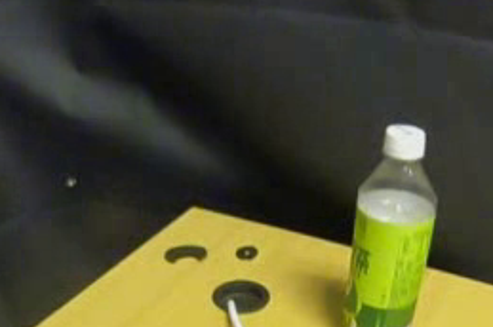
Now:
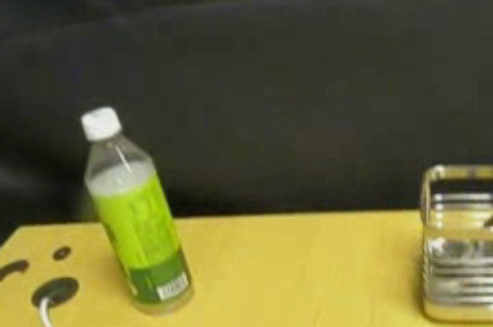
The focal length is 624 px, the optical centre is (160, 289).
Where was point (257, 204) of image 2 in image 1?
[470, 265]
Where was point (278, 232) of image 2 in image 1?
[487, 297]
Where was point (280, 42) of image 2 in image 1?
out of view
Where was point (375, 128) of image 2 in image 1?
out of view
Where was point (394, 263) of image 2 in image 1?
out of view
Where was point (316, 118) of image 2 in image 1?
out of view
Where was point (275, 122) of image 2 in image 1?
out of view
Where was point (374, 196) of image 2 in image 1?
out of view
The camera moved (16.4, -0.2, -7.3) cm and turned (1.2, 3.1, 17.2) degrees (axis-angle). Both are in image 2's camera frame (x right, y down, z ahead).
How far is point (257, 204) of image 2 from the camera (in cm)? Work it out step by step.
Match in image 1: (470, 265)
Lens distortion: too large to triangulate
Estimated depth ≈ 74.1 cm
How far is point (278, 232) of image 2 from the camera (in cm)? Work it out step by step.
Match in image 1: (487, 297)
Lens distortion: too large to triangulate
Estimated depth ≈ 66.6 cm
